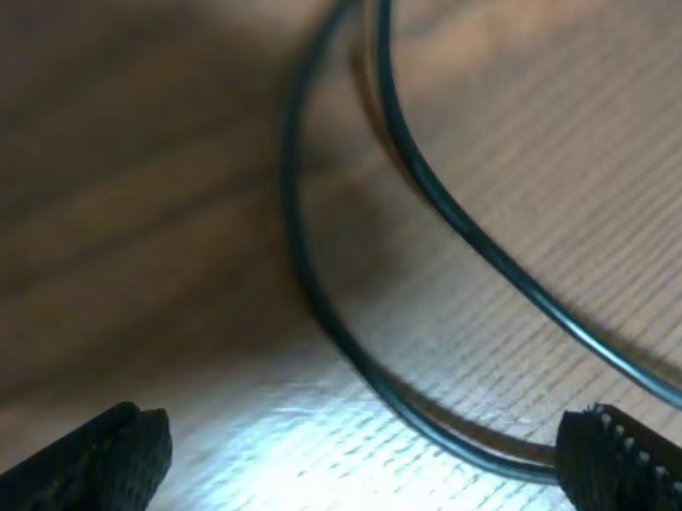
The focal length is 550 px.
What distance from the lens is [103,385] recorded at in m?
0.12

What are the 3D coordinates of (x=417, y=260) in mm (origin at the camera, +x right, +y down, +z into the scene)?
(20, 1, 139)

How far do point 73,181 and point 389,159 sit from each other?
7.3 cm

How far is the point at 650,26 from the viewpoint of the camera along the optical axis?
0.15 m

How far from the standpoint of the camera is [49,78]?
120 mm

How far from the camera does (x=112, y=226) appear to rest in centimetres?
12.4

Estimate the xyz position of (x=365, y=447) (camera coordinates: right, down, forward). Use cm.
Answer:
(0.6, 4.8, 13.8)

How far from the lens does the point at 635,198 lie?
0.15m

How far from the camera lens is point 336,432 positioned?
0.14 m

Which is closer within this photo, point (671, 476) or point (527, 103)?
point (671, 476)

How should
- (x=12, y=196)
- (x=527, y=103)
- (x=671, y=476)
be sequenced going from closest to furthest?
(x=671, y=476)
(x=12, y=196)
(x=527, y=103)

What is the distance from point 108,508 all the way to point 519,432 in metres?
0.10

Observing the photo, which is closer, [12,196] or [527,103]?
[12,196]

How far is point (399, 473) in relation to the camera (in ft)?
0.46

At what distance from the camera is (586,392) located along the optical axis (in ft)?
0.49

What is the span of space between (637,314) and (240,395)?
113 mm

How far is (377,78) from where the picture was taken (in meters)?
0.14

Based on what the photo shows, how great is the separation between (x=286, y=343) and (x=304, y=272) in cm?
1.7

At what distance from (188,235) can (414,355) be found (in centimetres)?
6.3

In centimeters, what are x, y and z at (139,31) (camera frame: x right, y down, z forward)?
(-4.5, -5.1, 12.4)

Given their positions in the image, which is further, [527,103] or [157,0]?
[527,103]

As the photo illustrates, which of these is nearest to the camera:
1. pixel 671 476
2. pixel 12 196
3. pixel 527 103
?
pixel 671 476
